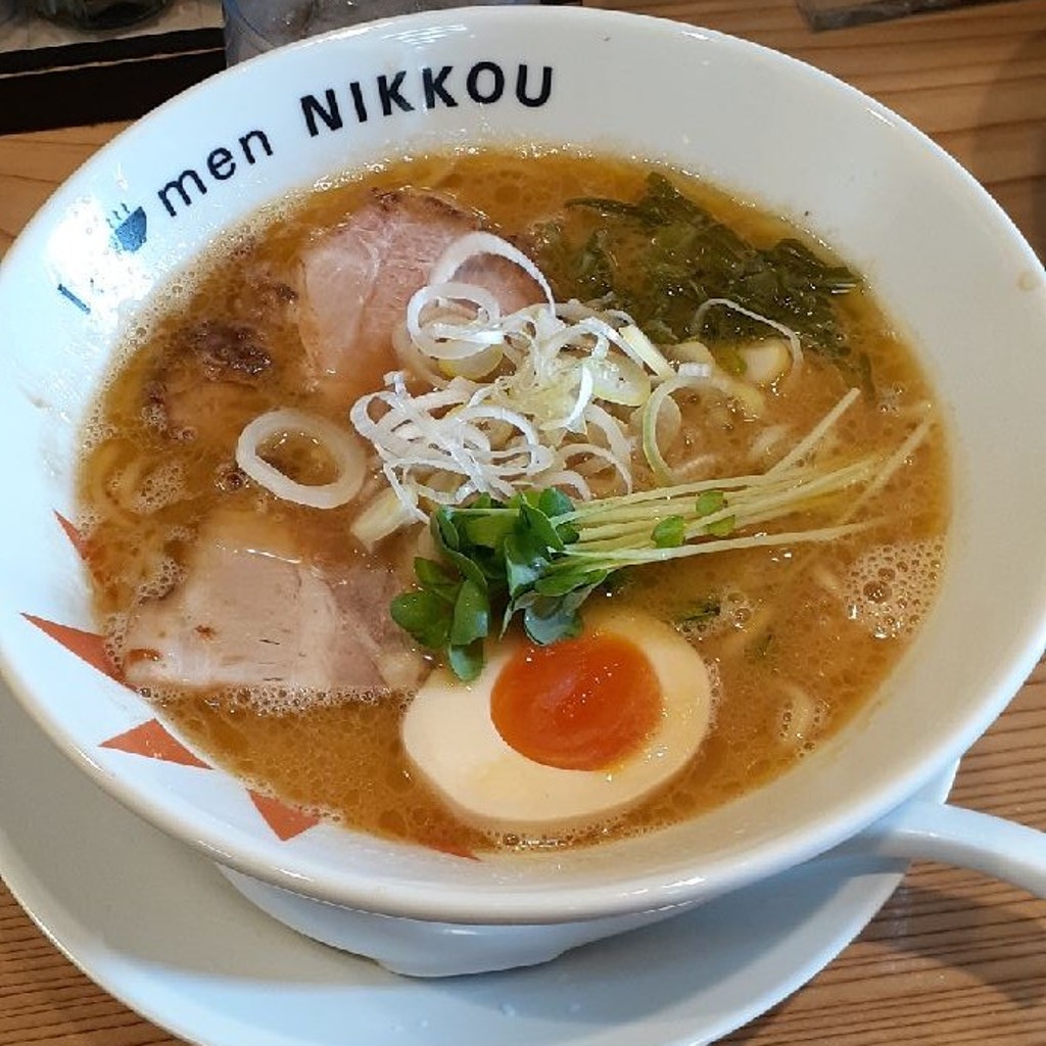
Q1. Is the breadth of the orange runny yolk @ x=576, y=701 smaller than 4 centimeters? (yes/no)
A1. Yes

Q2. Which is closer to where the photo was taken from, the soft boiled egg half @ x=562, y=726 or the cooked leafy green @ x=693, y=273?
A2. The soft boiled egg half

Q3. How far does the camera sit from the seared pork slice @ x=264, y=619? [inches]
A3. 13.5 inches

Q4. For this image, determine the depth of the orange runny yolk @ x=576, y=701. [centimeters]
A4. 33.0 centimeters

